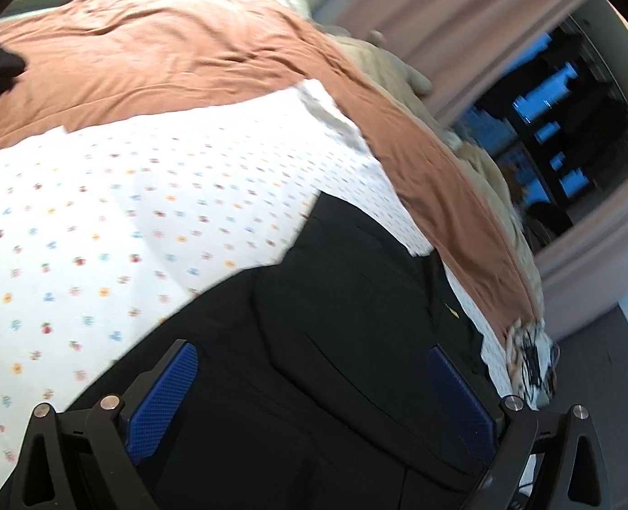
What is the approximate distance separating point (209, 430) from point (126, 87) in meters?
0.40

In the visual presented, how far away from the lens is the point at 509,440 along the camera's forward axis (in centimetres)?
4.7

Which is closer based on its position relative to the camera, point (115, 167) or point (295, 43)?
point (115, 167)

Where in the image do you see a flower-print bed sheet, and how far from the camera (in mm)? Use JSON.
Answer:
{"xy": [106, 228], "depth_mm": 167}

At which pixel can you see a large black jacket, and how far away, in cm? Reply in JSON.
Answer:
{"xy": [356, 319], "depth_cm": 27.7}

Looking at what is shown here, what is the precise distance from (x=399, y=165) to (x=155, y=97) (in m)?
0.48

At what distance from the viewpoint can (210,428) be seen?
0.459 feet

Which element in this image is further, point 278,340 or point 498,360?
point 498,360

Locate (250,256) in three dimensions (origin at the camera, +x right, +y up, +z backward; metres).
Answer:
(-0.060, -0.001, -0.257)

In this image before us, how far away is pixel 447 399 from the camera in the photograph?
8.4cm

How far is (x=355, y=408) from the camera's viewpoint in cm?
22.2

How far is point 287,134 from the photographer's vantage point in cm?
43.2

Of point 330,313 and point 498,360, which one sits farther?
point 498,360

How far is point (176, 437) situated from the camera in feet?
0.40

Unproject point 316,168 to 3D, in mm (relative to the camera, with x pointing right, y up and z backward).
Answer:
(5, 139, -434)

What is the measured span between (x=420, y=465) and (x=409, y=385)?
99 millimetres

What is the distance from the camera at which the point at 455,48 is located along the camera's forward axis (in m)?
0.92

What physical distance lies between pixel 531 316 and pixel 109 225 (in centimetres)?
101.8

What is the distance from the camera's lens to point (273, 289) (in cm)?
23.0

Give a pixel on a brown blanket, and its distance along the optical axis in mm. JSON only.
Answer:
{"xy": [174, 56], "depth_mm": 337}
